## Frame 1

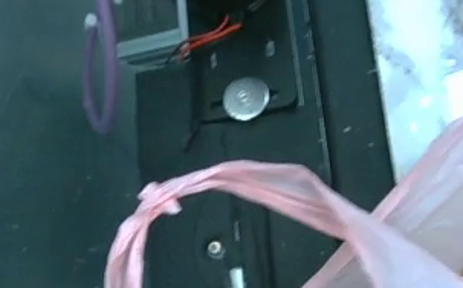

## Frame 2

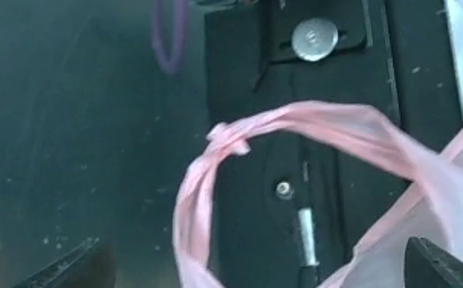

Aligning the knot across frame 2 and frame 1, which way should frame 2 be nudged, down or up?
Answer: down
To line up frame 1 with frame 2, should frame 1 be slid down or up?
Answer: up
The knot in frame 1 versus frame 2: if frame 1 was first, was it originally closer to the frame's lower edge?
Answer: yes
